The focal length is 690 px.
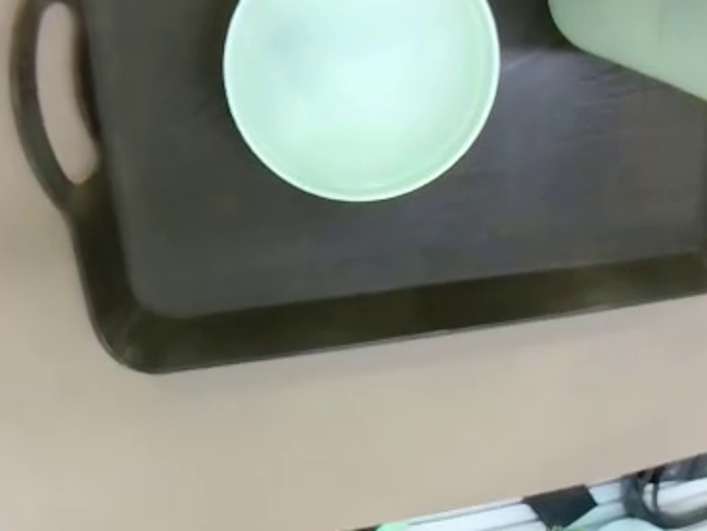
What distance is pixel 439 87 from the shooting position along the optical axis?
32.8 centimetres

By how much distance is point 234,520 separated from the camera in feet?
1.410

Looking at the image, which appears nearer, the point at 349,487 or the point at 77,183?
the point at 77,183

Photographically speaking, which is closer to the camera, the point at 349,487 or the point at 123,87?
the point at 123,87

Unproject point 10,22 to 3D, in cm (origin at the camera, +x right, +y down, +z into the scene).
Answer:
(-15.4, -11.4, 27.7)

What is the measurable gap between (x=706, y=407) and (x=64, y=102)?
0.543 meters

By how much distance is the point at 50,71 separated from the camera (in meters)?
0.292

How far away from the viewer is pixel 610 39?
299 millimetres

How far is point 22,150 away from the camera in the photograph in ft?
0.990

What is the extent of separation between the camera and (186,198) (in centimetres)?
33.6

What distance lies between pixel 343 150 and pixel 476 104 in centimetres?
6.9

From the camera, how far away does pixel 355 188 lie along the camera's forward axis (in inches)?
12.76

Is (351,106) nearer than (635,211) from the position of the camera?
Yes

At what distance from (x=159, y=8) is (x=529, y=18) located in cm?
19.1

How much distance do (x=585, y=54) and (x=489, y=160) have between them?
85mm

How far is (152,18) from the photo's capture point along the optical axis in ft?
0.975

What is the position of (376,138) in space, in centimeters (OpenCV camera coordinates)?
(1.1, -6.0, 32.6)

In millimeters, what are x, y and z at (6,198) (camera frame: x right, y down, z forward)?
(-167, -35, 307)

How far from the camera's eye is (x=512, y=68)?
361mm

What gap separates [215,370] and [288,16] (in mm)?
196

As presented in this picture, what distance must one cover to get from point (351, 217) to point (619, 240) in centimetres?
18.7
